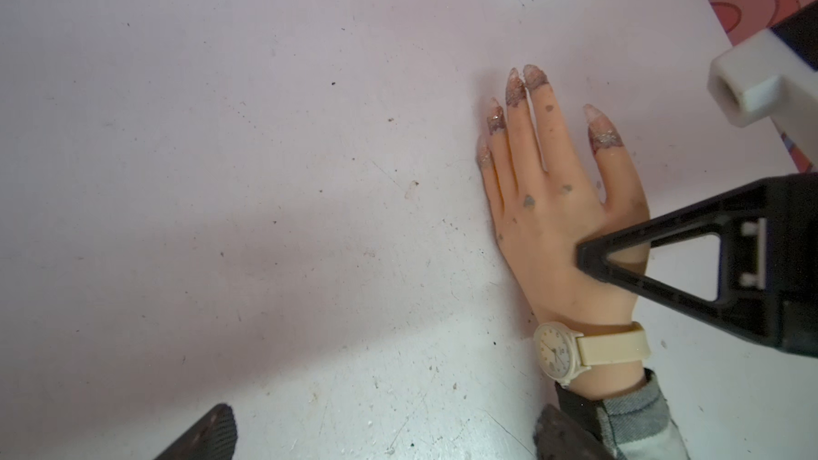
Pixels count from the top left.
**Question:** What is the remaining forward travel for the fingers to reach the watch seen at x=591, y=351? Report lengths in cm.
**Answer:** 7.0 cm

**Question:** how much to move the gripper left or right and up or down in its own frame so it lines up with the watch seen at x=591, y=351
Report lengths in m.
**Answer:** 0.123 m right, 0.042 m down

